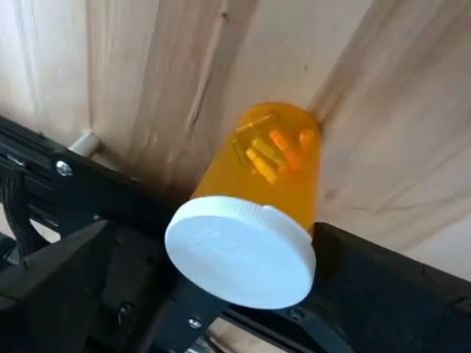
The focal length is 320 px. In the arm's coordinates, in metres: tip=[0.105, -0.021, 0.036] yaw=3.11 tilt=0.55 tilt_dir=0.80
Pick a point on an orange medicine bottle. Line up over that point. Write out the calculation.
Orange medicine bottle: pixel (238, 240)
Going straight down, the gripper lands at: (262, 135)
Gap right in the image ≈ 0.009 m (measured parallel to the ground, though from here the point appears left of the landing spot)
Gap up in the image ≈ 0.014 m (measured parallel to the ground, though from here the point appears below the landing spot)
Image right, in the arm's axes = (cos(yaw), sin(yaw)) = (cos(3.11), sin(3.11)) = (-1.000, 0.032)
Image up, in the arm's axes = (-sin(yaw), cos(yaw)) = (-0.032, -1.000)
Move = gap right * image right + gap up * image up = 0.009 * (-1.000, 0.032) + 0.014 * (-0.032, -1.000) = (-0.009, -0.014) m
Goal = tip + move = (0.105, -0.021) + (-0.009, -0.014) = (0.096, -0.035) m
Length of the move = sqrt((-0.009)^2 + (-0.014)^2) = 0.017 m
Lined up already (within 0.02 m)? 0.017 < 0.02, so yes
